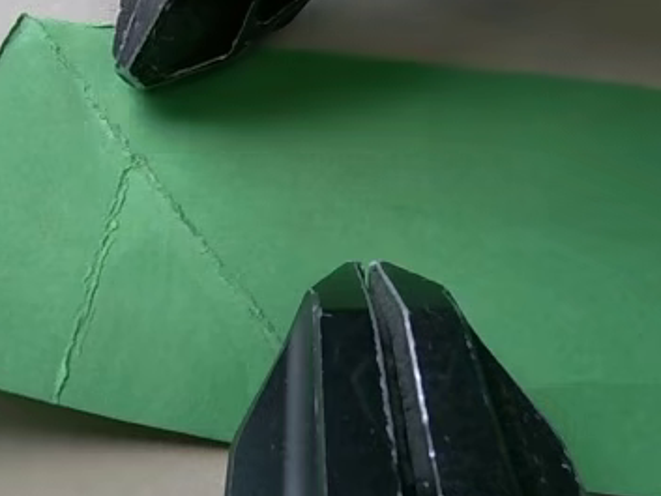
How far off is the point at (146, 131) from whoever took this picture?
11.7 centimetres
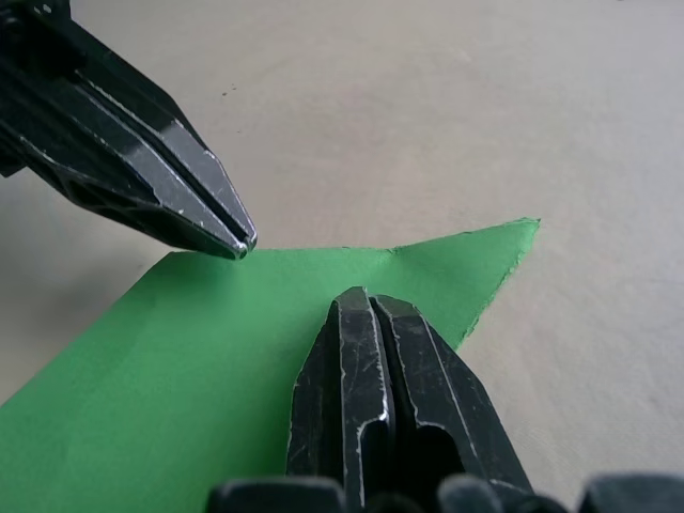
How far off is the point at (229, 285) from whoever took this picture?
11.7 centimetres
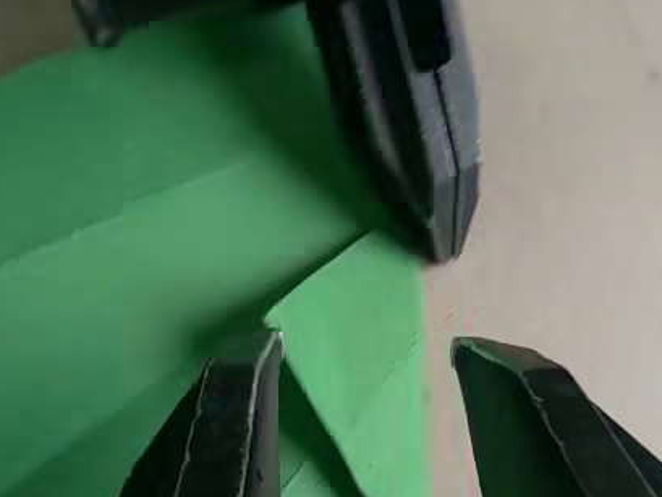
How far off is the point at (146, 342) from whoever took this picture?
12.8 centimetres
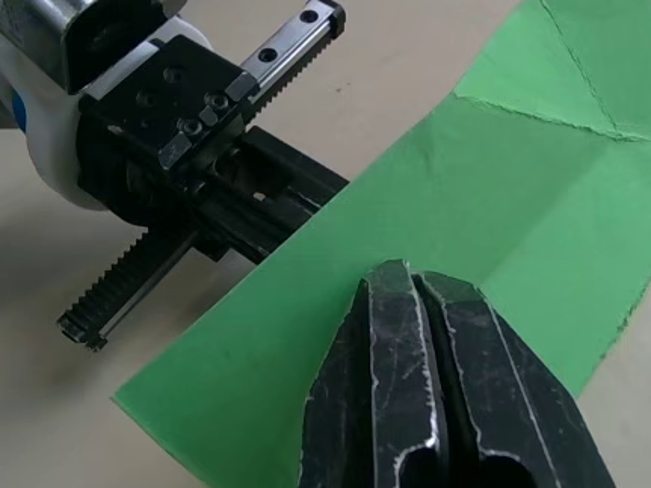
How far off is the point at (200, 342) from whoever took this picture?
11.0 centimetres
